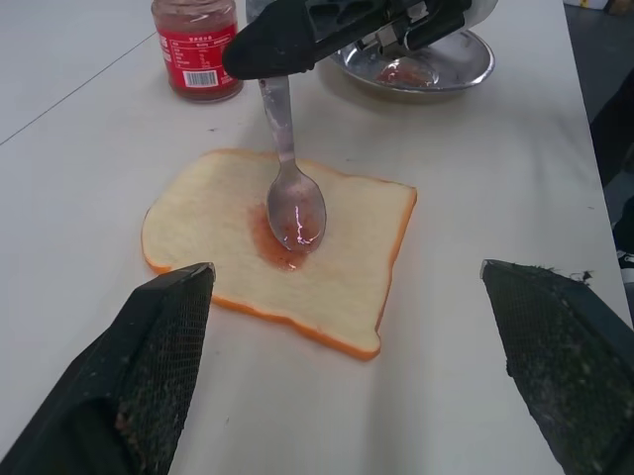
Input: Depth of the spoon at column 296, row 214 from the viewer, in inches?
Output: That's 8.2 in.
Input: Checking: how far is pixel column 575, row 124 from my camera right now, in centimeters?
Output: It's roughly 31.6 cm from the lens.
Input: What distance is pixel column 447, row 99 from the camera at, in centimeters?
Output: It's 32.8 cm away.
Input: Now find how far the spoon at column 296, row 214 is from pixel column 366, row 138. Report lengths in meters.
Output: roughly 0.115 m
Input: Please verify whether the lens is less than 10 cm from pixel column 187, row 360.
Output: yes
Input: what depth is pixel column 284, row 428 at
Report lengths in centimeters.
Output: About 16.1 cm.
